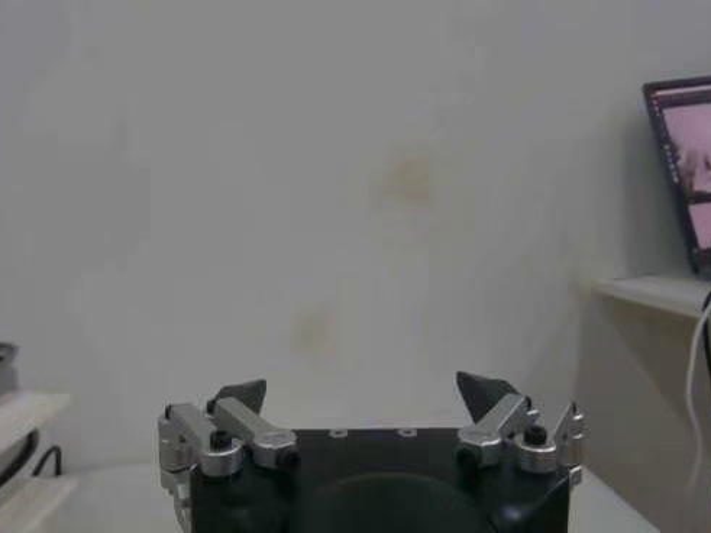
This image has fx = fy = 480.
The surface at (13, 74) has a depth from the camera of 55.9 centimetres.
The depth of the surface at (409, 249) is 64.4 centimetres.
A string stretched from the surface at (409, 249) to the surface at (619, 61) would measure 38.9 centimetres.
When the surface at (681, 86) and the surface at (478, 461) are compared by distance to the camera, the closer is the surface at (478, 461).
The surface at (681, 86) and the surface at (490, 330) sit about 41.4 centimetres from each other.
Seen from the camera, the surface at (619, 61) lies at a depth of 66.7 centimetres.
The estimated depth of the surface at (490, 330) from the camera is 66.6 centimetres.
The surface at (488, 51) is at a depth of 63.9 centimetres.
